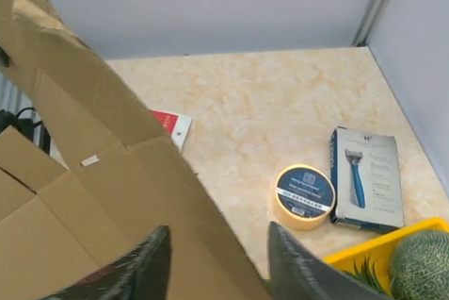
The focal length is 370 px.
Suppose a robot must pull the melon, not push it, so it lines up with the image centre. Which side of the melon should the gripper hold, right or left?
left
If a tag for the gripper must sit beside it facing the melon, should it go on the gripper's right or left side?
right
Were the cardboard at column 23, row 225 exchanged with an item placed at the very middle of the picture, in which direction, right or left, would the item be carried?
left
